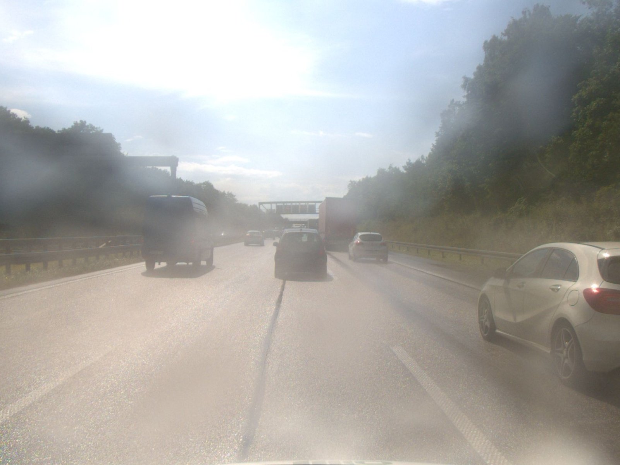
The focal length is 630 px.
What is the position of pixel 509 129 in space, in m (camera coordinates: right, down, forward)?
(14.20, -6.98, 44.55)

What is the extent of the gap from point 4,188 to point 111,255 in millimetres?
54833

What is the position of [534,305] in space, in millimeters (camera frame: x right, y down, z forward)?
(2635, 819, 7340)

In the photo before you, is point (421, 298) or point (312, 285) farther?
point (312, 285)

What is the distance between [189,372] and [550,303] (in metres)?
4.01

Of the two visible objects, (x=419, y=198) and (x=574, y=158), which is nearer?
(x=574, y=158)

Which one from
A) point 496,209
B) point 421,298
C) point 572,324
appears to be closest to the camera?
point 572,324

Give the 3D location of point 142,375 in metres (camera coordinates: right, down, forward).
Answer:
(-1.76, 1.43, 6.58)

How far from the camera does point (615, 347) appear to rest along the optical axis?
18.1 ft

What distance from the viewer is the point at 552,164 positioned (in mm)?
37246

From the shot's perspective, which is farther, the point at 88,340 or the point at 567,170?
the point at 567,170

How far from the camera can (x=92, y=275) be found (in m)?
20.8

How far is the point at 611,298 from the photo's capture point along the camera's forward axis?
5682mm

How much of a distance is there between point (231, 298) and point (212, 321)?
3774 millimetres

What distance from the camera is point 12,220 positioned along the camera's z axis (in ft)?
257

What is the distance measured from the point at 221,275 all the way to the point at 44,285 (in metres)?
6.14

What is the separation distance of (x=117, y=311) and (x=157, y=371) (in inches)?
209

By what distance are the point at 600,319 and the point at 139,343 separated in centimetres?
568

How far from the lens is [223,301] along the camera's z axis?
13735mm

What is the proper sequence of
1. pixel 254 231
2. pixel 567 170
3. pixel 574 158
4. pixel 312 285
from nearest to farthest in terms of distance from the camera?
pixel 312 285, pixel 574 158, pixel 567 170, pixel 254 231

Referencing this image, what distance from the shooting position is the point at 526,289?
7603 millimetres

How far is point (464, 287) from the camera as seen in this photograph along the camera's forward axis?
18147 millimetres

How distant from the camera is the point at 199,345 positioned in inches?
331
